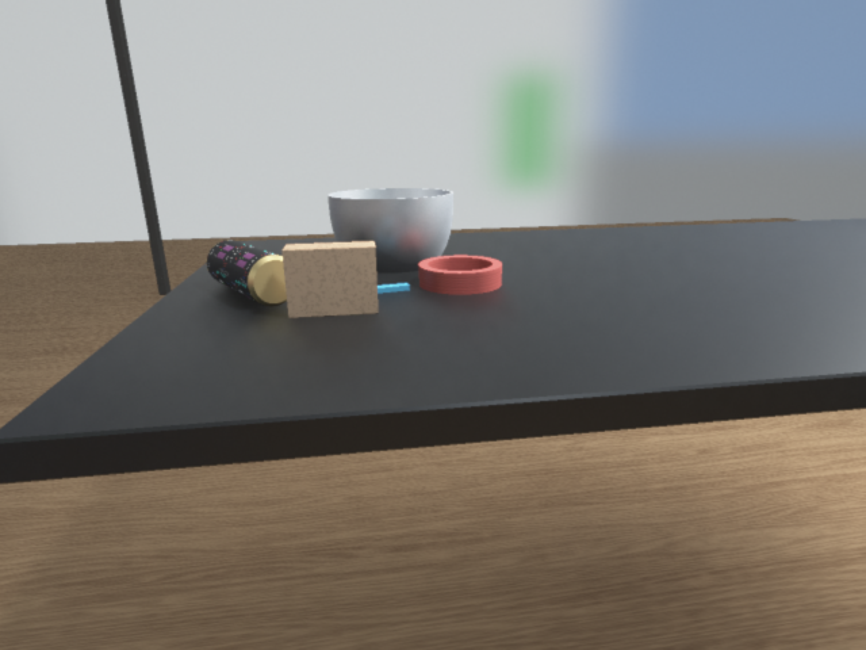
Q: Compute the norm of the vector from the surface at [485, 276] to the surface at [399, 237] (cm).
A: 13.1 centimeters
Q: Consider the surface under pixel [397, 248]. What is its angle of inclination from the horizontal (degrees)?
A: 72°
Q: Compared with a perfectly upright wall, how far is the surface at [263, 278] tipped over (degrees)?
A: 0°
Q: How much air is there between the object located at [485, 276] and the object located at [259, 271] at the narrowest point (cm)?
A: 13.8 centimeters
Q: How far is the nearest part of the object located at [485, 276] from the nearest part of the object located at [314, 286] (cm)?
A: 7.5 centimeters
